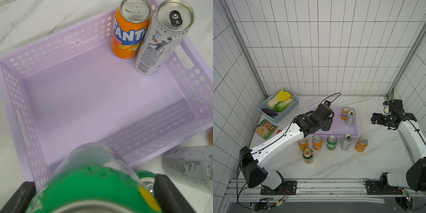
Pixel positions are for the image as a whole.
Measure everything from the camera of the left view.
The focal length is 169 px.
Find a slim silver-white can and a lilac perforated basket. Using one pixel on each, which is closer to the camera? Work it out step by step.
Slim silver-white can: at (160, 39), depth: about 25.4 cm
Lilac perforated basket: at (82, 101), depth: about 35.3 cm
Depths: 25.4 < 35.3
Answer: slim silver-white can
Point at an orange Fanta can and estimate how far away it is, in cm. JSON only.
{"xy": [129, 31], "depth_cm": 28.8}
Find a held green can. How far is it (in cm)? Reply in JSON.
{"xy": [91, 203], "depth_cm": 5.9}
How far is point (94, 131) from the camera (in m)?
0.335
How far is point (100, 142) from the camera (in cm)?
32.9
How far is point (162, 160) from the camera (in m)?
0.316
